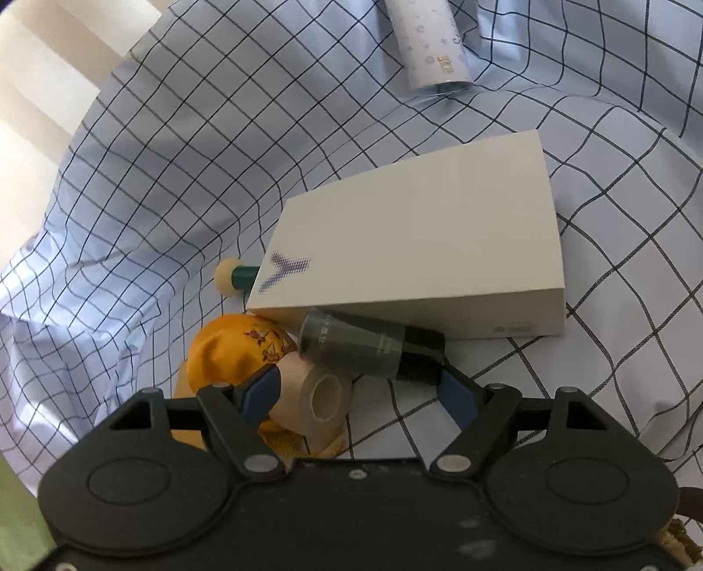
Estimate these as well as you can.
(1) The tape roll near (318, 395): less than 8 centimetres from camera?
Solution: Nope.
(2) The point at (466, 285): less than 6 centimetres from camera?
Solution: Nope.
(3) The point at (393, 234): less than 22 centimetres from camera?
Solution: Yep.
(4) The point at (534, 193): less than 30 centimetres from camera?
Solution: Yep.
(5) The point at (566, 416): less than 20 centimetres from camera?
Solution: Yep.
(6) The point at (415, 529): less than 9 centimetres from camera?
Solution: Yep.
